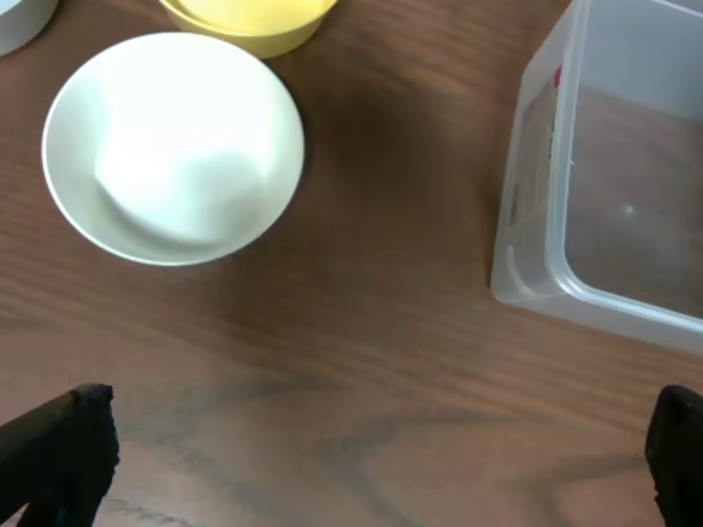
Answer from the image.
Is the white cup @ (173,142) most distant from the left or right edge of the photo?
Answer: right
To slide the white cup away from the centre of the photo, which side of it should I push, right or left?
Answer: right
